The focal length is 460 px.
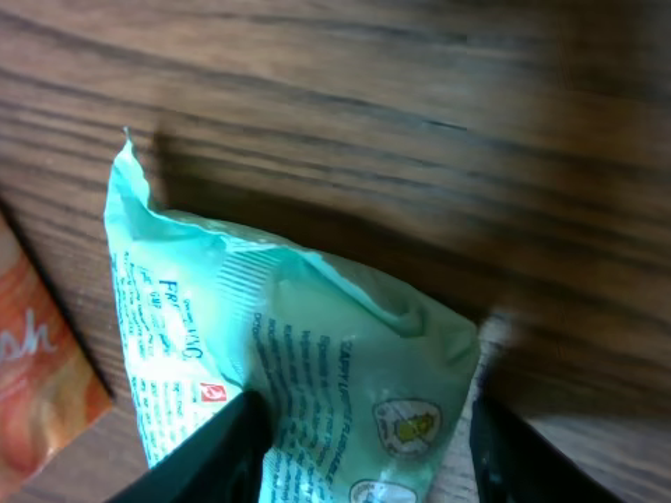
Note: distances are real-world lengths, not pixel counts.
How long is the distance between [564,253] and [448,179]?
0.079 feet

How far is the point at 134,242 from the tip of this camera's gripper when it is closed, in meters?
0.061

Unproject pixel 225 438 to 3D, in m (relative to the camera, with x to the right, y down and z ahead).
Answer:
(-0.017, 0.030, 0.073)

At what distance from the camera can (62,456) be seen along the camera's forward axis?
0.568 ft

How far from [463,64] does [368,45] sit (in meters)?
0.016

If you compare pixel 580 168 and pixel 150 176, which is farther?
pixel 150 176

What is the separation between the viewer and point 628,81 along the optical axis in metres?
0.063

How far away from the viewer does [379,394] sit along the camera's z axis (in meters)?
0.083

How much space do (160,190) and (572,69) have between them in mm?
86

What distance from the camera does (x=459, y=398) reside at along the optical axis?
0.083 meters

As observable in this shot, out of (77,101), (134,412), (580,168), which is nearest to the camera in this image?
(580,168)

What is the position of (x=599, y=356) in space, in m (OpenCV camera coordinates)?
(0.050, 0.020, 0.081)

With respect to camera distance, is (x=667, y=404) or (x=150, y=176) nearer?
(x=667, y=404)

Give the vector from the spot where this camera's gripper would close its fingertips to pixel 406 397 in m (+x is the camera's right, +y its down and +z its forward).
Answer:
(0.005, -0.008, -0.013)

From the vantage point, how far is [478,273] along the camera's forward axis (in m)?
0.084

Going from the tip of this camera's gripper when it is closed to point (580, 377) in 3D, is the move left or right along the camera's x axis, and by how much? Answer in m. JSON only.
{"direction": "right", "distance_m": 0.040}

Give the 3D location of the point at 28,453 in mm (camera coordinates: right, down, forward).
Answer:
(-79, 52, 124)

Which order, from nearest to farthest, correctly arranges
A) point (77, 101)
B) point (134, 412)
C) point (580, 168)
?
point (580, 168) < point (77, 101) < point (134, 412)

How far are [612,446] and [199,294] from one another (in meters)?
0.089

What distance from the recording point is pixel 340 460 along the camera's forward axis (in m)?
0.090

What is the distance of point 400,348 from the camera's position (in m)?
0.080

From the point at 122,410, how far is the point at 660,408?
145 millimetres

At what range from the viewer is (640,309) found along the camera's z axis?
0.246 feet

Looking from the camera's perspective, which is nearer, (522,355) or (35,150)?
(522,355)

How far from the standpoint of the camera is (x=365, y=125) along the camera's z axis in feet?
0.266

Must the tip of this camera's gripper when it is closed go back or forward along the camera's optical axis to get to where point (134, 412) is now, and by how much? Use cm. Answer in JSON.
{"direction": "forward", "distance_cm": 5.0}

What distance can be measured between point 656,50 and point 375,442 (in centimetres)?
8.0
